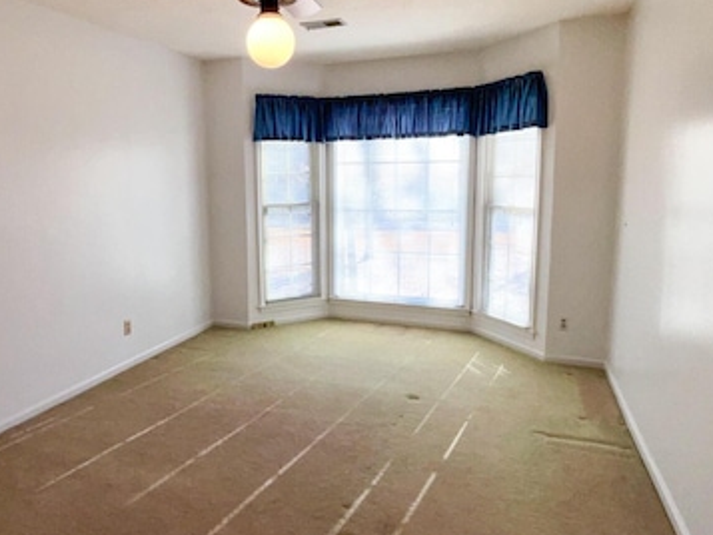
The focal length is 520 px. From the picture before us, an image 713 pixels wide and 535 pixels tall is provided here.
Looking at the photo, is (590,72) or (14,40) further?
(590,72)

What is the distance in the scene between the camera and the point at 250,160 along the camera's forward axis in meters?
4.66

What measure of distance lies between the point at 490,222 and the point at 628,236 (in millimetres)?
1407

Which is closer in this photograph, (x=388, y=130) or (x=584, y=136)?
(x=584, y=136)

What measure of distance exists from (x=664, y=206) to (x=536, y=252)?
5.16ft

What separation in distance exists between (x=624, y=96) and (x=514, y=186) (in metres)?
1.04

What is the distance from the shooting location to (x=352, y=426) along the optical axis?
3.09 m

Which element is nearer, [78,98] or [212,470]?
[212,470]

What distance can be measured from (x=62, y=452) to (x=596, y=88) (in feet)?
13.2

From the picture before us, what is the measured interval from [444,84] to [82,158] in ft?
10.0

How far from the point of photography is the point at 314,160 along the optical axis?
199 inches

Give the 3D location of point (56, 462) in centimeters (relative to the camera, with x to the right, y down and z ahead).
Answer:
(-154, 99, 255)

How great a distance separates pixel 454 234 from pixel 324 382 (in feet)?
6.45

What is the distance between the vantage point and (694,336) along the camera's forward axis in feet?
7.10

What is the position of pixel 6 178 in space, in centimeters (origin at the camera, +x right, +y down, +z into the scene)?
(-200, -51, 274)

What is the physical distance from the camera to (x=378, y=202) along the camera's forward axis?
16.6 feet

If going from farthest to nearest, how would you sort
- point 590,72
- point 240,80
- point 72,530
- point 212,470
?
point 240,80 → point 590,72 → point 212,470 → point 72,530

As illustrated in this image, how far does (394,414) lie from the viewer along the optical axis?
327 centimetres

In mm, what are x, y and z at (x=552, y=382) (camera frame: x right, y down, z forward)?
(1304, 777, 3831)

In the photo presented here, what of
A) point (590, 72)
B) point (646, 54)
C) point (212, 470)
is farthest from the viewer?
point (590, 72)

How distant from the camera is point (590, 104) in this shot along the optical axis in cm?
382

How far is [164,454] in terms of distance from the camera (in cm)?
268

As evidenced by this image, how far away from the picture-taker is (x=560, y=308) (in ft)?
13.6
